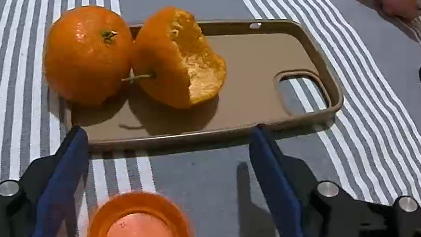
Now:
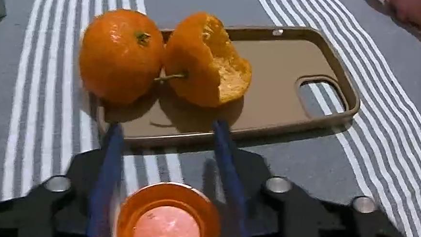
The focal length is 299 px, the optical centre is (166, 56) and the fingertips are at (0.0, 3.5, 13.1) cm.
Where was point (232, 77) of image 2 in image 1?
[206, 75]
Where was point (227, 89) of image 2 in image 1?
[200, 88]
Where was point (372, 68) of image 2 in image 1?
[357, 63]
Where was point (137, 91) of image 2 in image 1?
[104, 92]
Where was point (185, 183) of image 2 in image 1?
[156, 189]
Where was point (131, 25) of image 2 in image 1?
[96, 22]
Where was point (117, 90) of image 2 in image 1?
[83, 91]
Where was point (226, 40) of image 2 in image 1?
[199, 35]
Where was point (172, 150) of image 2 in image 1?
[143, 153]
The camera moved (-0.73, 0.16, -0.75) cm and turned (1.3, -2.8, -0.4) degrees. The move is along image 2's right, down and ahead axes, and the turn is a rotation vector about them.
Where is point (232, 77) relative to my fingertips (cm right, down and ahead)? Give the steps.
Match in image 1: (206, 75)
Lens distortion: too large to triangulate
Depth by eye: about 14.1 cm
Right of the camera = (x - centre x) * depth / focal length = (232 - 166) * 14.1 / 299 = 3.1 cm
Down from the camera = (y - centre y) * depth / focal length = (77 - 56) * 14.1 / 299 = 1.0 cm
From the fingertips = (right, down, depth) - fingertips = (3.1, 1.0, 14.1) - (0.0, 3.5, 13.1) = (3.1, -2.5, 1.0) cm
If I closed now, would that point be between the fingertips? no
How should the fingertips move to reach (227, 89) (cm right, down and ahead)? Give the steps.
Match in image 1: (200, 88)
Lens distortion: too large to triangulate
Depth by eye: about 13.6 cm
Right of the camera = (x - centre x) * depth / focal length = (227 - 166) * 13.6 / 299 = 2.8 cm
Down from the camera = (y - centre y) * depth / focal length = (89 - 56) * 13.6 / 299 = 1.5 cm
From the fingertips = (right, down, depth) - fingertips = (2.8, 1.5, 13.6) - (0.0, 3.5, 13.1) = (2.8, -2.0, 0.5) cm
If I closed now, would that point be between the fingertips? maybe
